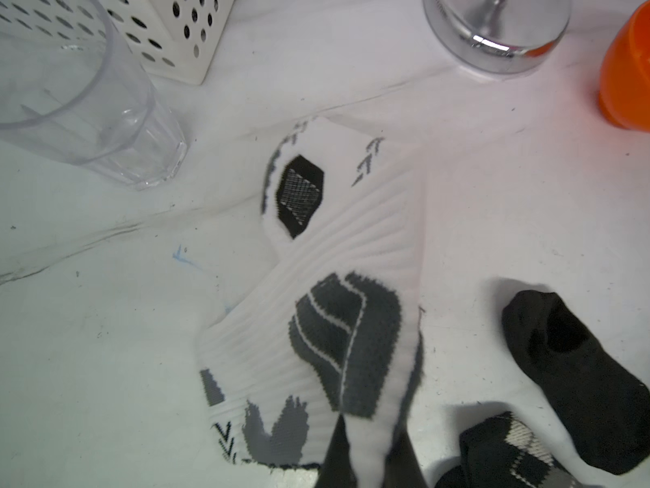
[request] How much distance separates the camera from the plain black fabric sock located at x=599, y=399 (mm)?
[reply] Estimated at 209 millimetres.
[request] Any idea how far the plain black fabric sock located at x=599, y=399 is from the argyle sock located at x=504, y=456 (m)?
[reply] Roughly 0.090 metres in a straight line.
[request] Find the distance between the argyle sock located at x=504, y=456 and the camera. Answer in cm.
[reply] The camera is 18.7 centimetres from the argyle sock located at x=504, y=456.
